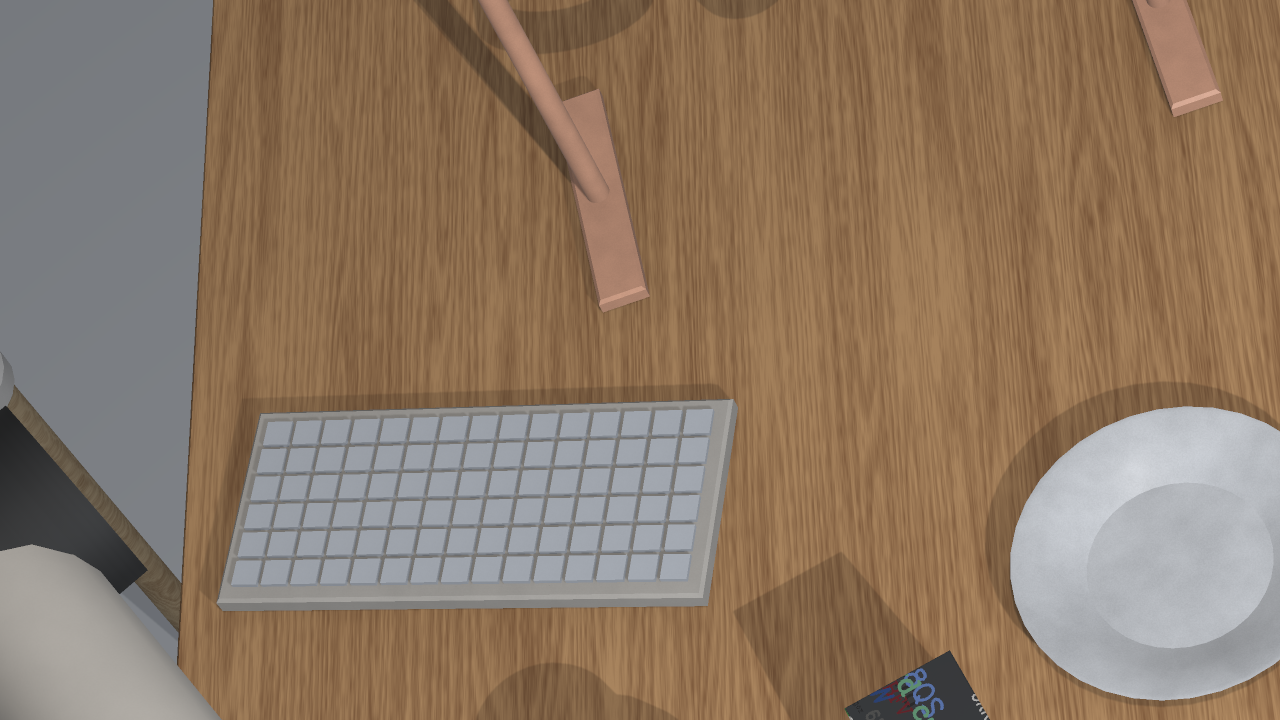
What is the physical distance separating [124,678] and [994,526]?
635 millimetres

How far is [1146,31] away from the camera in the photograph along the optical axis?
84.39 inches

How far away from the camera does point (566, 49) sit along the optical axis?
228.7 centimetres

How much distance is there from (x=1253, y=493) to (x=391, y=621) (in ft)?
1.65

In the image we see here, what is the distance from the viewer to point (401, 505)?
211.7 centimetres

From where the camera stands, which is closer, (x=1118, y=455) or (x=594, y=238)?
(x=1118, y=455)

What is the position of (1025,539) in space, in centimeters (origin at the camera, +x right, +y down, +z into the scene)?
(21.1, 9.8, 197.7)

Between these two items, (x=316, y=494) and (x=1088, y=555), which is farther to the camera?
(x=316, y=494)

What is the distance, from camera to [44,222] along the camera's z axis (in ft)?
10.99

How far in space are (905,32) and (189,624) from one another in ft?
1.85

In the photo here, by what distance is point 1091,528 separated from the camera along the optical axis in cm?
198.3

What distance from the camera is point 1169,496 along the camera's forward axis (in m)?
1.98

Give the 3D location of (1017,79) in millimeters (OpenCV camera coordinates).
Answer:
(226, -168, 2168)

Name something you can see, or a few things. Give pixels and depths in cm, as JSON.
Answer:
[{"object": "keyboard", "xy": [482, 507], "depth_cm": 210.2}]

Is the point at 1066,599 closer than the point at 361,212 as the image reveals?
Yes

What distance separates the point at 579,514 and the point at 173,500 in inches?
44.16

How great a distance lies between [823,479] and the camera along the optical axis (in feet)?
6.76

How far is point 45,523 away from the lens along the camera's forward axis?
159.6 centimetres
